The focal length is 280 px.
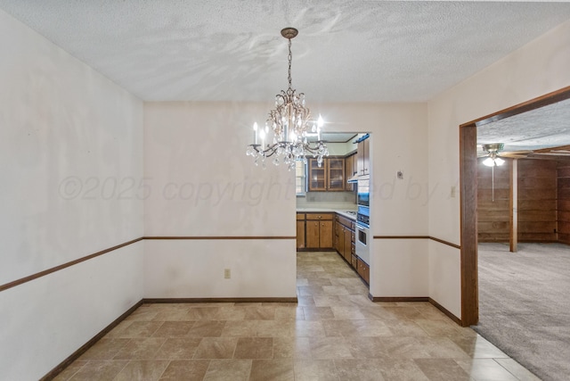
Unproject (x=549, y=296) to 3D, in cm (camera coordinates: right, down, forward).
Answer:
(348, 139, 365)

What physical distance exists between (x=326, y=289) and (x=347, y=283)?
1.45 ft

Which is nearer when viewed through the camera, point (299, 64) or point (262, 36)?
point (262, 36)

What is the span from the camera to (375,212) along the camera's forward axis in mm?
3561

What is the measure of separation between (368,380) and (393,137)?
2.67 metres

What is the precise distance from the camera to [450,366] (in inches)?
87.7

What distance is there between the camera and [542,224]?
738 centimetres

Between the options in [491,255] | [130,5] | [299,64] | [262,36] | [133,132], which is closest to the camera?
[130,5]

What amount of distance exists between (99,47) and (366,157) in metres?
3.28

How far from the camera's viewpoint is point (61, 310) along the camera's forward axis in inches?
86.4

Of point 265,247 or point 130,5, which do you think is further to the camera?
point 265,247

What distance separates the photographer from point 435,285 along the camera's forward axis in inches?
133

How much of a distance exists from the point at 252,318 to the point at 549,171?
28.6ft

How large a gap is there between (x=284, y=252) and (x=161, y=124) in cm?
224

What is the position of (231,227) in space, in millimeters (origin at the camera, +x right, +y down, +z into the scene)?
(-683, 463, 3520)

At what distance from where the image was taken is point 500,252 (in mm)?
6184

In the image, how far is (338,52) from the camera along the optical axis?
2.23 metres

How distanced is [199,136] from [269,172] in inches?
38.6

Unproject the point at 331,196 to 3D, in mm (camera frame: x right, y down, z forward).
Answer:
(1152, 154, 6840)

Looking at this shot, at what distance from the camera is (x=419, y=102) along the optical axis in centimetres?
352

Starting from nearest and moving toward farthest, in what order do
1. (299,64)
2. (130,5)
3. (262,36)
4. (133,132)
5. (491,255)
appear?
(130,5) < (262,36) < (299,64) < (133,132) < (491,255)

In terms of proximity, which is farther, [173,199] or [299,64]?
[173,199]

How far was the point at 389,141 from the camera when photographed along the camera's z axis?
3.55 metres
